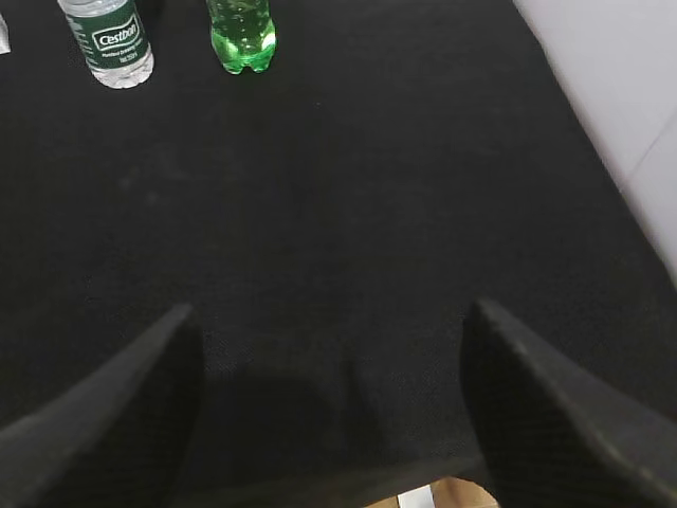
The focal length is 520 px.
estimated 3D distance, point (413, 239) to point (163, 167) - 20.8 cm
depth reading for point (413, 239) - 38.8 cm
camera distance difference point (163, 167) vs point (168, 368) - 32.6 cm
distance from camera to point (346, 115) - 45.6 cm
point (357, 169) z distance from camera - 42.3 cm
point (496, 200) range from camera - 40.9 cm
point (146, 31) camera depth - 51.7 cm
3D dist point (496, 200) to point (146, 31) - 37.5 cm
